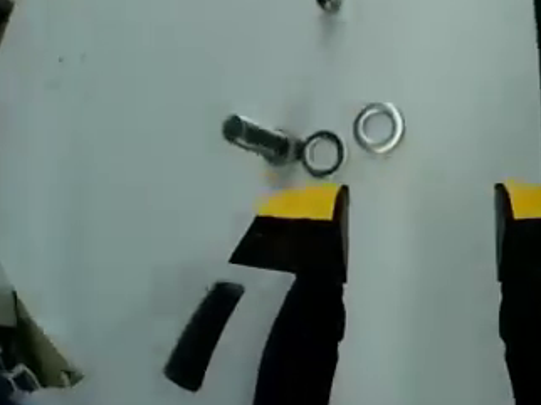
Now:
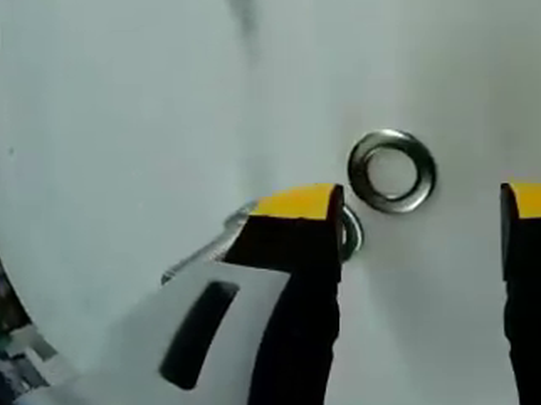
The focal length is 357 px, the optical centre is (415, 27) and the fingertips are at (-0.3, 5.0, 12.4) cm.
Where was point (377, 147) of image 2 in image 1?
[375, 111]
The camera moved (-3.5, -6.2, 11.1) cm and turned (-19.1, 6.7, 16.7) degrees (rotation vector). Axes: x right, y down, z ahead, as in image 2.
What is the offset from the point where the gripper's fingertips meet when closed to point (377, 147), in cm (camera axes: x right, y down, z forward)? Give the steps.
Match in image 1: (375, 111)
Lens distortion: small
With the camera's turn undone = (375, 111) rotated by (19.1, -6.7, -16.7) degrees = (342, 6)
Parallax in y = 6 - 147 = -141 px
Pixels from centre = 6 - 27 = -21 px
Depth = (focal length * move down - pixels from centre * move ahead) / parallax = (357 * (-6.2) - (-21) * 11.1) / (-141) = (-2213.4 - (-233.1)) / (-141) = -1980.3 / (-141) = 14.0 cm
Right of the camera ~ -1.6 cm
Down from the camera ~ 4.9 cm
Offset = (right, down, depth) - fingertips = (-1.6, 4.9, 14.0) - (-0.3, 5.0, 12.4) = (-1.3, -0.1, 1.6) cm
Between the fingers? no
